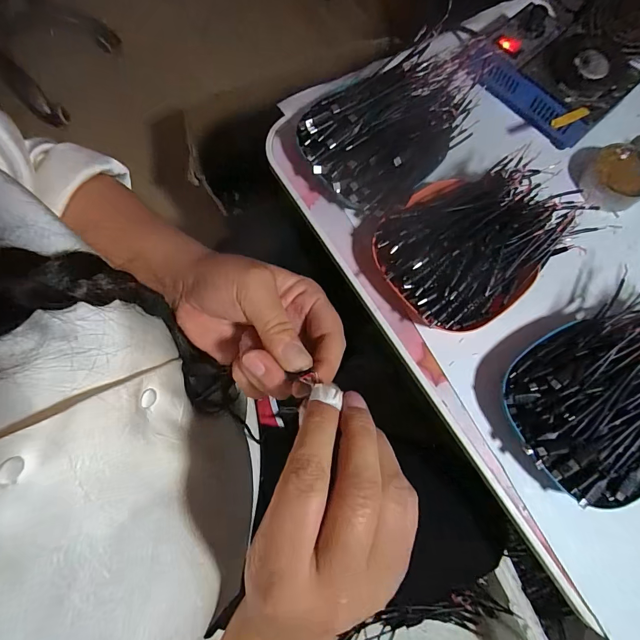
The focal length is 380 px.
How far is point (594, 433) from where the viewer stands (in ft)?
1.02

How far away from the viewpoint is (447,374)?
36.0cm

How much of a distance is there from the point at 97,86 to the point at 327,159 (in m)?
1.21

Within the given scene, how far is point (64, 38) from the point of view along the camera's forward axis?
110.6cm

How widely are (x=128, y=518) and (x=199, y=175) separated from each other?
58.4 centimetres

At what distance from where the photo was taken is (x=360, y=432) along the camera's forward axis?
6.80 inches

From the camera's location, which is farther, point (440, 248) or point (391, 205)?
point (391, 205)

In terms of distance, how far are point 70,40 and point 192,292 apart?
133.6 centimetres

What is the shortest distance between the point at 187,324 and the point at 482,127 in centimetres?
36.1

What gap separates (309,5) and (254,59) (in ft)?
0.74

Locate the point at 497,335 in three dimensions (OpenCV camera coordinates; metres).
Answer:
(0.171, 0.015, 0.370)

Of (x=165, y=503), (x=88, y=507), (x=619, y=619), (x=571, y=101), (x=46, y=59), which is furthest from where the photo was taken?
(x=46, y=59)

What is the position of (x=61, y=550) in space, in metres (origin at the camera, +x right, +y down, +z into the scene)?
(-0.115, 0.103, 0.171)

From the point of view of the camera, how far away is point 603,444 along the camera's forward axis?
0.31m

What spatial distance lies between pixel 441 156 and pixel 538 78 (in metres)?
0.14

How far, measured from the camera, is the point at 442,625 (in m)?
0.60

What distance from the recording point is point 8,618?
147 mm

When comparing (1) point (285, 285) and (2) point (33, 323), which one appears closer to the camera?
(2) point (33, 323)

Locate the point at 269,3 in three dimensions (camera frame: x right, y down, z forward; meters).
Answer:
(-0.152, -0.953, 1.156)

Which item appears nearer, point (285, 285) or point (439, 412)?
point (285, 285)

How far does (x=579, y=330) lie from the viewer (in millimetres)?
339

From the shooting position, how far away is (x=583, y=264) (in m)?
0.39

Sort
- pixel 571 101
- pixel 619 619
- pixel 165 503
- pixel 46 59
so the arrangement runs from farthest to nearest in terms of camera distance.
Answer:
pixel 46 59 → pixel 571 101 → pixel 619 619 → pixel 165 503
